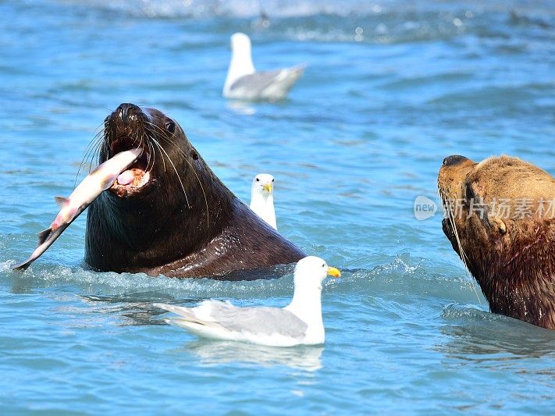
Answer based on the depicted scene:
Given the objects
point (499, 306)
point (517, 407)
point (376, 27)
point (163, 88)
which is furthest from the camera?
point (376, 27)

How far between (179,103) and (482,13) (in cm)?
1720

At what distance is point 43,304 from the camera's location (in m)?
12.9

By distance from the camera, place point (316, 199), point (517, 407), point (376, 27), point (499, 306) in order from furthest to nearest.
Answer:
1. point (376, 27)
2. point (316, 199)
3. point (499, 306)
4. point (517, 407)

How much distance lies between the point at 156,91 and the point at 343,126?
4.75 metres

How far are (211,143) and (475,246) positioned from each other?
1243 cm

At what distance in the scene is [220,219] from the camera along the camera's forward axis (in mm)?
14359

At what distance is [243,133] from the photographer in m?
27.1

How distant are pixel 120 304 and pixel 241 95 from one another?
62.1ft

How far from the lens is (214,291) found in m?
13.7

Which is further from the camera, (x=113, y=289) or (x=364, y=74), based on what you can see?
(x=364, y=74)

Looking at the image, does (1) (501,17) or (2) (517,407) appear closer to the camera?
(2) (517,407)

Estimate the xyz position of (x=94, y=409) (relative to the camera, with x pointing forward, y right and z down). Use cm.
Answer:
(967, -80, 88)

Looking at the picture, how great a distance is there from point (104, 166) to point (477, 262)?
7.90 ft

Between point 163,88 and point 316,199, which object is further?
point 163,88

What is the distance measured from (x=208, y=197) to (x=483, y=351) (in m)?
2.79

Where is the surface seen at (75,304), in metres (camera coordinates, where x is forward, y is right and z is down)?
(12.98, -1.19, 0.57)

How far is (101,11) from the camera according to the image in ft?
160

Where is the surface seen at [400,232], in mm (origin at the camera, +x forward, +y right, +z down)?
(18939, 1061, 215)

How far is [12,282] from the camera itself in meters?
13.9

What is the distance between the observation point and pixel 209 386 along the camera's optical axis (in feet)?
33.6

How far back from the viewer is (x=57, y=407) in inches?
381

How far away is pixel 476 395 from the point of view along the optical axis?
34.5ft
